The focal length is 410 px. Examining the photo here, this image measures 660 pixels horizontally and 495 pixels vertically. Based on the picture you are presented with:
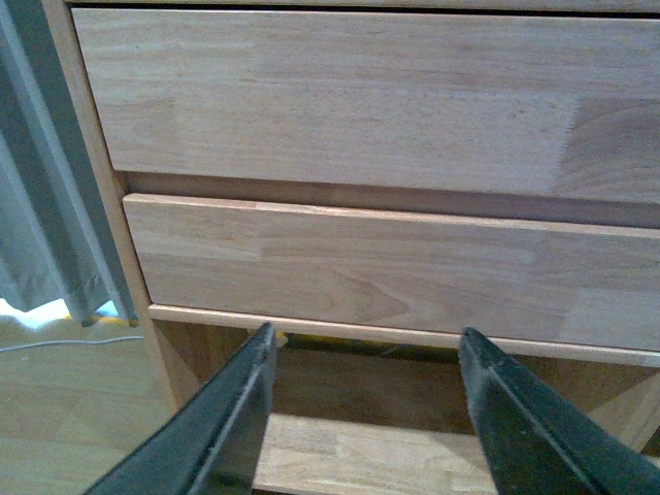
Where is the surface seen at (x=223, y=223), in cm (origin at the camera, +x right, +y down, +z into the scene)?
(-10.1, -2.8, 39.1)

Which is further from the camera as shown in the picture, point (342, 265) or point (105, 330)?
point (105, 330)

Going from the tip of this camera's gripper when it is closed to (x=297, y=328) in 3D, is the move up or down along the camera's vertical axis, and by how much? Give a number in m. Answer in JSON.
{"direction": "down", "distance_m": 0.061}

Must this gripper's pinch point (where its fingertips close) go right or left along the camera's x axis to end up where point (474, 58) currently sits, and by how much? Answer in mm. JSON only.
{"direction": "right", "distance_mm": 95}

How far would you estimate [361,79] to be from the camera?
0.310 metres

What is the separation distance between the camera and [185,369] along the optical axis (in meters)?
0.582

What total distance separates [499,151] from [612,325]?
8.90 inches

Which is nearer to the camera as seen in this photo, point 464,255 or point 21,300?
point 464,255

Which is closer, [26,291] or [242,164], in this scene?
[242,164]

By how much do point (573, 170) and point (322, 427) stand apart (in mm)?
563

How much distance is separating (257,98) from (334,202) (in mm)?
112

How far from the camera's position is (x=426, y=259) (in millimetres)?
386

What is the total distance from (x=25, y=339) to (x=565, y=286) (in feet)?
3.997

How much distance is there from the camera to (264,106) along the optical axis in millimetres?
329

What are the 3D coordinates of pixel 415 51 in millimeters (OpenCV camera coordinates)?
(61, -145, 295)

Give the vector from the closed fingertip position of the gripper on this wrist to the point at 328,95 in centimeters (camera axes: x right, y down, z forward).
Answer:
(-1.0, -14.4, 21.7)

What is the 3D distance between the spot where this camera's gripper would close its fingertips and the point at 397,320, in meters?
0.339

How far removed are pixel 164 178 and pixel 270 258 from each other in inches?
4.91

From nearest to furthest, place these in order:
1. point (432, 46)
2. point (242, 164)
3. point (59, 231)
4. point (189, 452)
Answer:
point (189, 452)
point (432, 46)
point (242, 164)
point (59, 231)

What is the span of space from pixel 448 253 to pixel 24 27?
779 millimetres

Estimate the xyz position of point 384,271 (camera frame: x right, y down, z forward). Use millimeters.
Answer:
(53, 18, 399)

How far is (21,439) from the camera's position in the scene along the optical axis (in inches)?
32.08

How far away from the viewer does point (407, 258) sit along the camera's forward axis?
38.8 centimetres

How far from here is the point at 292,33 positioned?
11.71 inches

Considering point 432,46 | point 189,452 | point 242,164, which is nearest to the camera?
point 189,452

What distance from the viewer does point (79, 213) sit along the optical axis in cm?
87.5

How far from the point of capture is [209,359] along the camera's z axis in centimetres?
67.0
